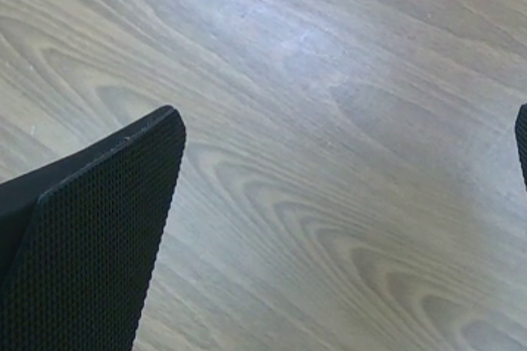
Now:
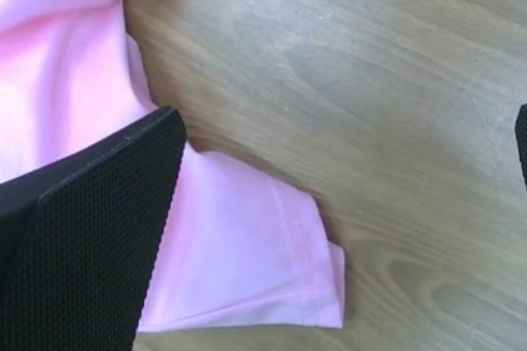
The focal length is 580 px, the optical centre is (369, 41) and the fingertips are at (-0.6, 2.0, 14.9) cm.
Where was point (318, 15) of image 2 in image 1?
[364, 56]
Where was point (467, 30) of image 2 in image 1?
[504, 76]
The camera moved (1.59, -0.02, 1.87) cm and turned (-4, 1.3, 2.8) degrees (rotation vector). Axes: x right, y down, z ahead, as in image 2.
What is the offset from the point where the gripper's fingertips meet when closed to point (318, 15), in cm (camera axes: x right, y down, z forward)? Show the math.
In image 1: (364, 56)
Lens distortion: small
Without the rotation = (364, 56) rotated by (4, -1.3, -2.8) degrees = (351, 16)
Parallax in x = 351 - 318 = 33 px
Pixels from centre = 351 - 369 = -18 px
Depth = (focal length × move right - pixels from centre × move ahead) / parallax = (580 × 1.59 - (-18) × 1.87) / 33 = (922.2 - (-33.66)) / 33 = 955.86 / 33 = 29.0 cm
Right of the camera = (x - centre x) × depth / focal length = (318 - 369) × 29.0 / 580 = -2.5 cm
Down from the camera = (y - centre y) × depth / focal length = (15 - 41) × 29.0 / 580 = -1.3 cm
Offset = (right, down, depth) - fingertips = (-2.5, -1.3, 29.0) - (-0.6, 2.0, 14.9) = (-1.9, -3.3, 14.1) cm
Between the fingers? no
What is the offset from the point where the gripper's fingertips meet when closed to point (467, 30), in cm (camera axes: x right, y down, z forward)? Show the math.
In image 1: (504, 76)
Lens distortion: small
Without the rotation = (504, 76) rotated by (4, -1.3, -2.8) degrees = (491, 29)
Parallax in x = 491 - 467 = 24 px
Pixels from centre = 491 - 369 = 122 px
Depth = (focal length × move right - pixels from centre × move ahead) / parallax = (580 × 1.59 - 122 × 1.87) / 24 = (922.2 - 228.14) / 24 = 694.06 / 24 = 28.9 cm
Right of the camera = (x - centre x) × depth / focal length = (467 - 369) × 28.9 / 580 = 4.9 cm
Down from the camera = (y - centre y) × depth / focal length = (30 - 41) × 28.9 / 580 = -0.5 cm
Offset = (right, down, depth) - fingertips = (4.9, -0.5, 28.9) - (-0.6, 2.0, 14.9) = (5.5, -2.5, 14.0) cm
Between the fingers? no
